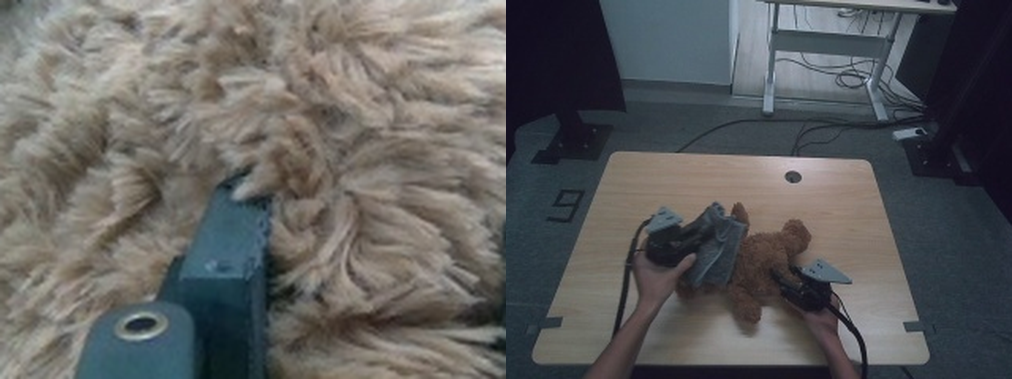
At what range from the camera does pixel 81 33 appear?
113 mm

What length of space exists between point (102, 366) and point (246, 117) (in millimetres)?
37

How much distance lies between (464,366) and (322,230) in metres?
0.02

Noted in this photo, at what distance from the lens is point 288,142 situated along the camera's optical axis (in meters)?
0.08

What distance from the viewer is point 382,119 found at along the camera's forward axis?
0.261 ft

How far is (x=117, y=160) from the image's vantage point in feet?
0.32

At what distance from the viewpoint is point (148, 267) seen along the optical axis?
0.09 metres

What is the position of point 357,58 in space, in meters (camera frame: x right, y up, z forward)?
(0.014, 0.018, 0.084)

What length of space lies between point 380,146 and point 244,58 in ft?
0.08

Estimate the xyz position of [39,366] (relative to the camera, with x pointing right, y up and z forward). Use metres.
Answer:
(-0.031, -0.026, 0.095)

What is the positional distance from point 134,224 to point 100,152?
0.046 ft

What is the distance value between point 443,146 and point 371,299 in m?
0.02

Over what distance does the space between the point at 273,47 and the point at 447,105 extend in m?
0.03

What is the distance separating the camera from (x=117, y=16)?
10.8cm

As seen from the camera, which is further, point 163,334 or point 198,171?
point 198,171

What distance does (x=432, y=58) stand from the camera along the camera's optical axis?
81 millimetres

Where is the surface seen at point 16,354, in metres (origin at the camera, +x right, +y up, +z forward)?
(-0.035, -0.025, 0.098)

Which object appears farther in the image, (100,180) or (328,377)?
(100,180)

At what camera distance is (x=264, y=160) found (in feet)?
0.27

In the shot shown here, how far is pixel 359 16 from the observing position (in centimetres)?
8.4
